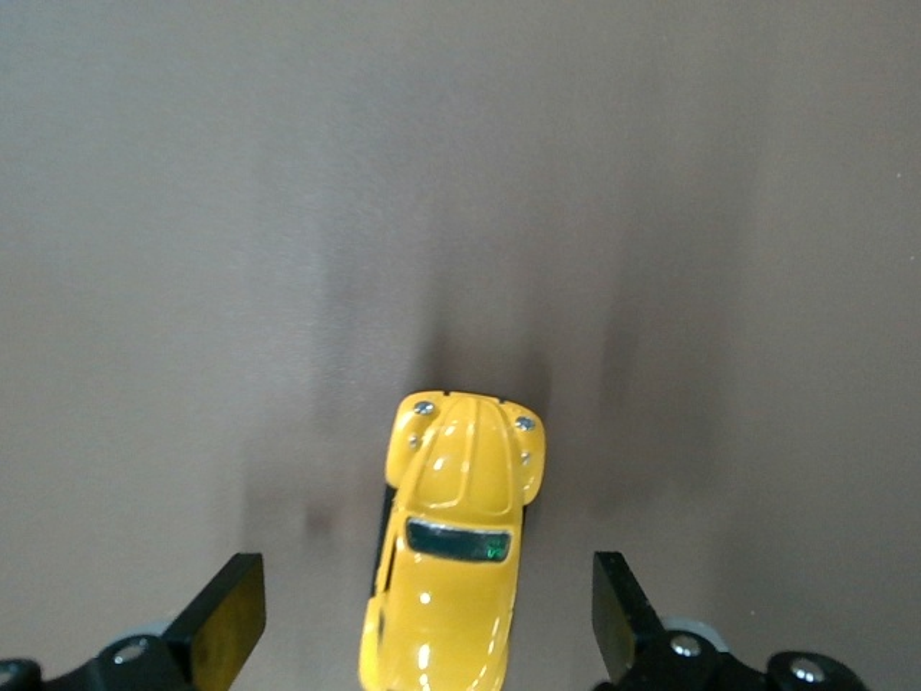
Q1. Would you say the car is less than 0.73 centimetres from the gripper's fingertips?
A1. No.

